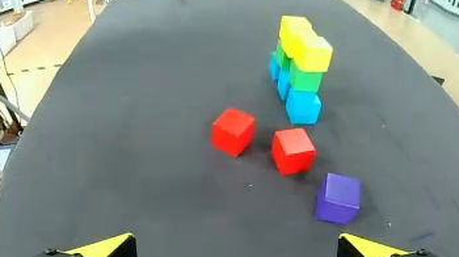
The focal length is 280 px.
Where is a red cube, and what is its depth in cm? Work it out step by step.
Pixel: (293, 150)
Endpoints: (290, 130), (297, 171)
Size in the image = sqrt((297 - 290)^2 + (171 - 130)^2) = 42 px
Physical size: about 3.9 cm
Depth = focal length * physical size / size in the image = 280 * 3.9 / 42 = 26.0 cm
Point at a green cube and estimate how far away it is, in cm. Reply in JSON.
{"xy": [304, 81], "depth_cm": 29.2}
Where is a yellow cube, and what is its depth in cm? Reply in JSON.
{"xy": [315, 55], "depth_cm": 27.0}
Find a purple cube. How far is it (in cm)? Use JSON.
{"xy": [339, 196], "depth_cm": 20.7}
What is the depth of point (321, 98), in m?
0.348
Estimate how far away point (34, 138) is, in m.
0.260
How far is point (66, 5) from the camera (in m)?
3.004
